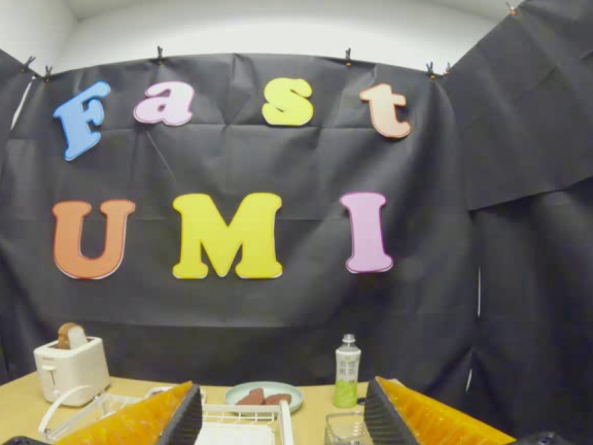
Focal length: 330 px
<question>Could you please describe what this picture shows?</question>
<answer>A table with a white toaster holding bread, a plate of brown food, a bottle and racks stands before a black curtain with colorful letters spelling "Fast UMI", with orange gripper fingers in the foreground.</answer>
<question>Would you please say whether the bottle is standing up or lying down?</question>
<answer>Standing upright</answer>
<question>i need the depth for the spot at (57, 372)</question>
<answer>20.1 inches</answer>
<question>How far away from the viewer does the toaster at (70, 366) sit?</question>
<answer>20.9 inches</answer>
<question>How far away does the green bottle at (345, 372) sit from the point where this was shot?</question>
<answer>27.1 inches</answer>
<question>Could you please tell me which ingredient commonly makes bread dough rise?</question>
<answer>Yeast</answer>
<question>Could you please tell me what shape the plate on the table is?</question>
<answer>The plate is round.</answer>
